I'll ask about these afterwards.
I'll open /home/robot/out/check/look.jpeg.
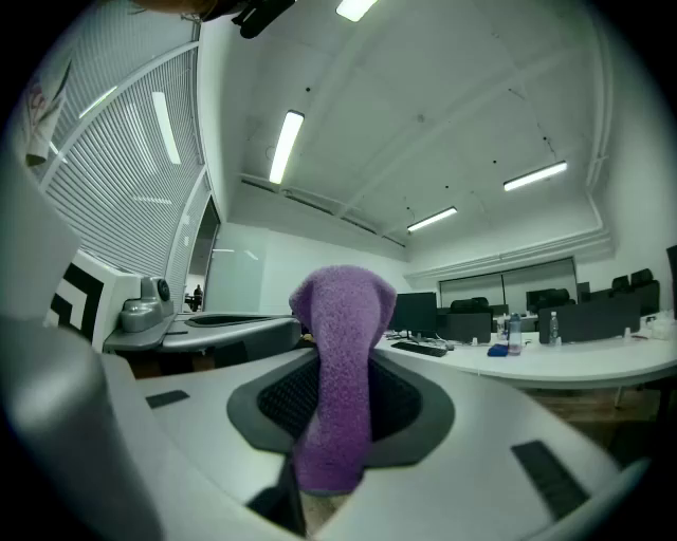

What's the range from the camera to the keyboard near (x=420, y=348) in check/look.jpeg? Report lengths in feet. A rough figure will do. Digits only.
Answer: 4
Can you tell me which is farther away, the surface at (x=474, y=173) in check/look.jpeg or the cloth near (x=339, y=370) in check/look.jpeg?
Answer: surface at (x=474, y=173) in check/look.jpeg
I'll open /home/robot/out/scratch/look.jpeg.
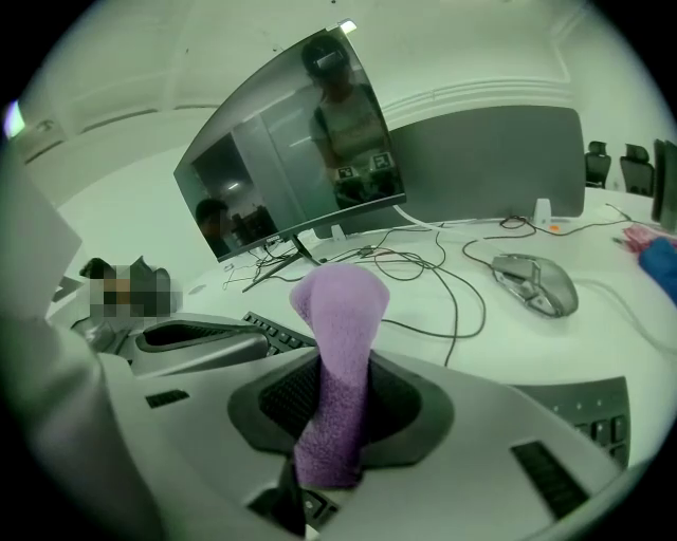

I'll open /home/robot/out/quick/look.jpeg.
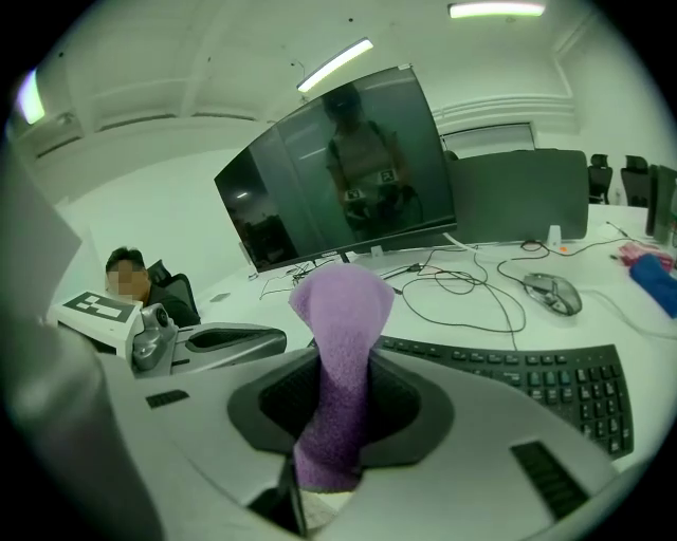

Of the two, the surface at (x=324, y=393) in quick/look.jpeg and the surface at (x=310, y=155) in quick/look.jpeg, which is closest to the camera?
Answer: surface at (x=324, y=393) in quick/look.jpeg
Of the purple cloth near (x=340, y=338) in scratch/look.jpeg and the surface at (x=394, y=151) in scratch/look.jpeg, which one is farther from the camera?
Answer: surface at (x=394, y=151) in scratch/look.jpeg
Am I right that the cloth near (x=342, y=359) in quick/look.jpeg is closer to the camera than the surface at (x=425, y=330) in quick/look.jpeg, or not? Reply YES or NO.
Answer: YES
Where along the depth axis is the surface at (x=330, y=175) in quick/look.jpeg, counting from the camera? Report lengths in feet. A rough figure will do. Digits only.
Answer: 1
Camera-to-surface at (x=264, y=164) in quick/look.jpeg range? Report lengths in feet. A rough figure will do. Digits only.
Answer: 1
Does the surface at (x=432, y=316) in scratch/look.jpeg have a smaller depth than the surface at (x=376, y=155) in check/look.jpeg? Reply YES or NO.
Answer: YES
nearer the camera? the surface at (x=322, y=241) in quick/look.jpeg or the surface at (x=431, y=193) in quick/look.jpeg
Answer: surface at (x=431, y=193) in quick/look.jpeg
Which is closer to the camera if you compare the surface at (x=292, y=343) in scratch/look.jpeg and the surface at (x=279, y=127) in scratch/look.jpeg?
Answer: surface at (x=292, y=343) in scratch/look.jpeg
